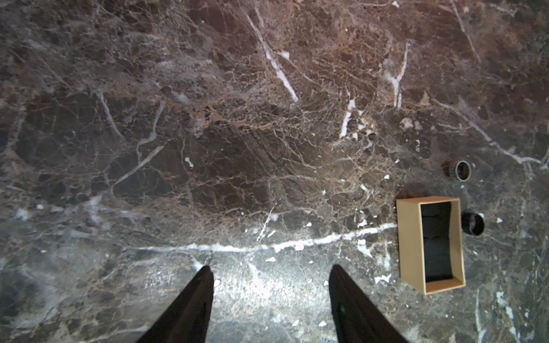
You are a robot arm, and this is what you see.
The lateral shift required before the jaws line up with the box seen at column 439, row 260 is 16.4 centimetres right.
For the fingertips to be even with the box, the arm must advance 6.5 centimetres.
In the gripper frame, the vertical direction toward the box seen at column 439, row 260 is down.
